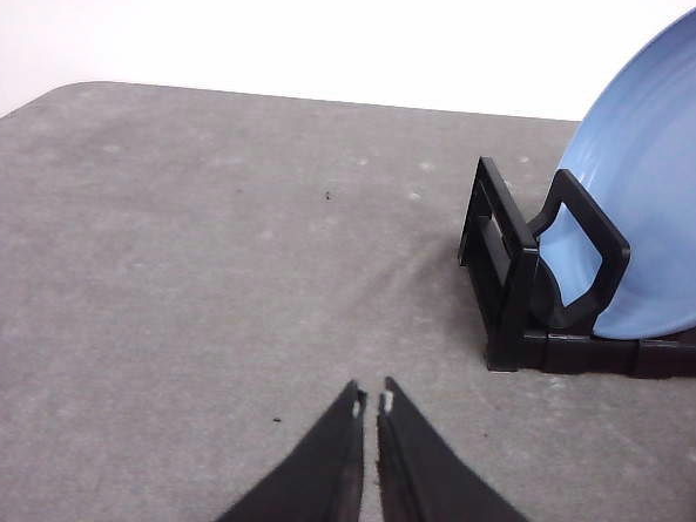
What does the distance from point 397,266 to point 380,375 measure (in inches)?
4.46

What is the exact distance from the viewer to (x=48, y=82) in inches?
27.73

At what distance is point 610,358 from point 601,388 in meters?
0.018

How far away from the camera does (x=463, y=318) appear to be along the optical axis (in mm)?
339

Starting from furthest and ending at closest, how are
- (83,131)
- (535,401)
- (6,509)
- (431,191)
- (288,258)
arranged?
(83,131) → (431,191) → (288,258) → (535,401) → (6,509)

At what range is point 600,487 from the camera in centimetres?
23.8

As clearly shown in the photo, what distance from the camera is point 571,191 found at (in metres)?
0.327

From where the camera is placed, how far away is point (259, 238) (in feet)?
1.331

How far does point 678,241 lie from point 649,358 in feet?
0.231

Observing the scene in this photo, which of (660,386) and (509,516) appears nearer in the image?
(509,516)

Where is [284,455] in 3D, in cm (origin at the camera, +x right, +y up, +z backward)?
(-2.9, -8.8, -24.3)

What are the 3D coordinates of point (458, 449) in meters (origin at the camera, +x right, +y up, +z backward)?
(0.053, -0.090, -0.252)

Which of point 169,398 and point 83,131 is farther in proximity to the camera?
point 83,131

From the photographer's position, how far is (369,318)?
0.332 metres

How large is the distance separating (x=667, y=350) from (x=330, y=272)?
0.695 ft

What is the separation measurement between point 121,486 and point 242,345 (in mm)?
97

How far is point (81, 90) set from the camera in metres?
0.675

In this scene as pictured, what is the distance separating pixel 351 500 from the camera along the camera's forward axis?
95mm

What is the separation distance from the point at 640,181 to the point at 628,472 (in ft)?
0.547

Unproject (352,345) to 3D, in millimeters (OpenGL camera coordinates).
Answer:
(3, -49, -310)

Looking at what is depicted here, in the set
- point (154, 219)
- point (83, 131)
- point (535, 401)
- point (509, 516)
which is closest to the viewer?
point (509, 516)

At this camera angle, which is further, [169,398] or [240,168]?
[240,168]

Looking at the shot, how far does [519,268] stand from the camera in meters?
0.267
